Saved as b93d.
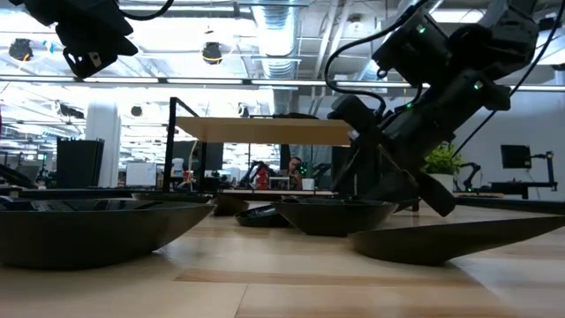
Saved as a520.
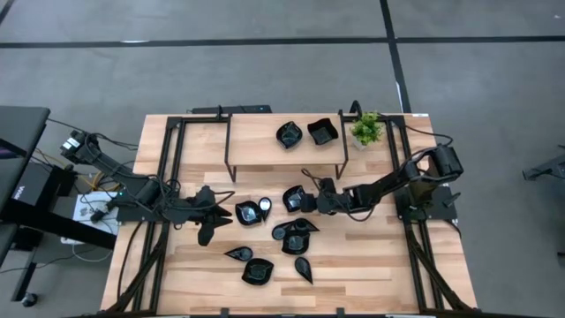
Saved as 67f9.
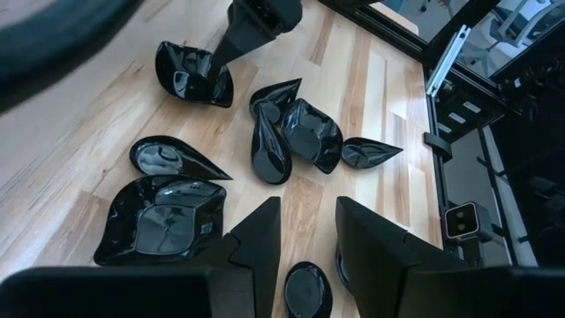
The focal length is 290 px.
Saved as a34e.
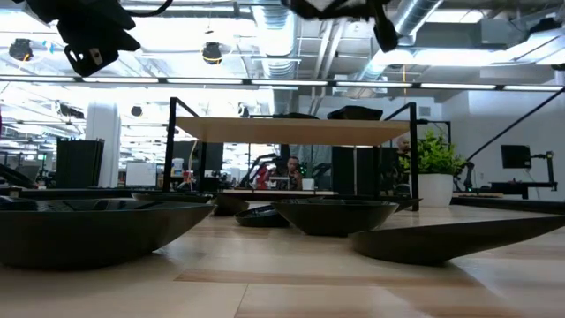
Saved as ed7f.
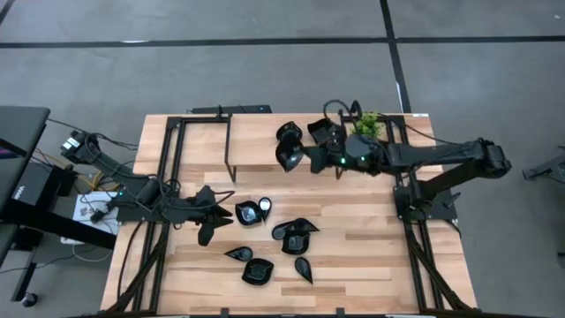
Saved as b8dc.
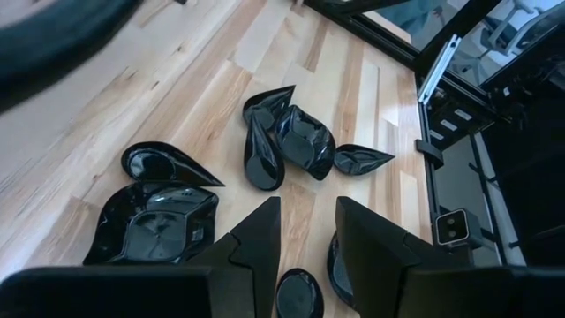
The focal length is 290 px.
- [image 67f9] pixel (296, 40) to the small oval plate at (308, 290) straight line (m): 0.40
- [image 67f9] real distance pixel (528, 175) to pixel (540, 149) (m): 0.21
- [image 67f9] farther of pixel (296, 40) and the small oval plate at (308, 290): pixel (296, 40)
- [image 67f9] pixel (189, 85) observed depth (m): 0.32
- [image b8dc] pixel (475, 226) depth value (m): 0.35
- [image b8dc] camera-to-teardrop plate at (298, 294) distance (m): 0.27
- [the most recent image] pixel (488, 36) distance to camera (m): 2.82
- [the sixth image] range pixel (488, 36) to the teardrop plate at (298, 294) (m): 3.54
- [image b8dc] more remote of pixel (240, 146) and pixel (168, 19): pixel (168, 19)
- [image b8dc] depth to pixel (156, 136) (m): 0.30
